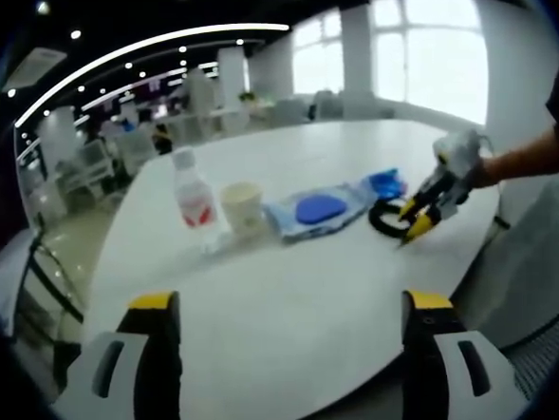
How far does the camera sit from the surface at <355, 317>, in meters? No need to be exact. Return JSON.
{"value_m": 0.2}

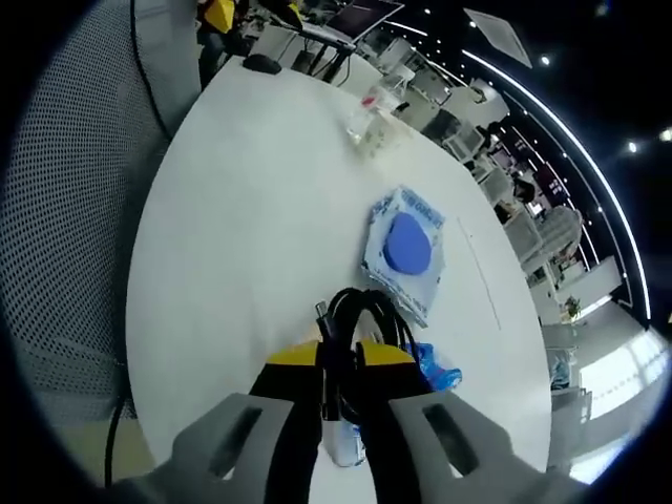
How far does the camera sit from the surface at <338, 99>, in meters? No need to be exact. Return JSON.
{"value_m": 0.5}

